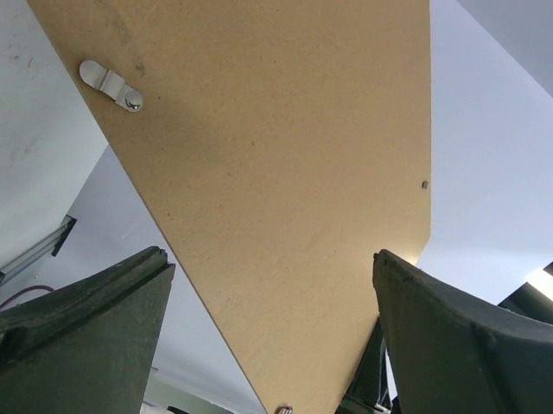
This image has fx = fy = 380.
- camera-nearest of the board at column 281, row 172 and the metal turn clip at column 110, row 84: The metal turn clip
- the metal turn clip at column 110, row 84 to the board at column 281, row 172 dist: 10.2 centimeters
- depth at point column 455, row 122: 71.2 centimeters
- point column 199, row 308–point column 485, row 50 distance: 76.9 centimeters
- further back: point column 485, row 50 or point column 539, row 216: Point column 539, row 216
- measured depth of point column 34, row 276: 73.4 centimeters
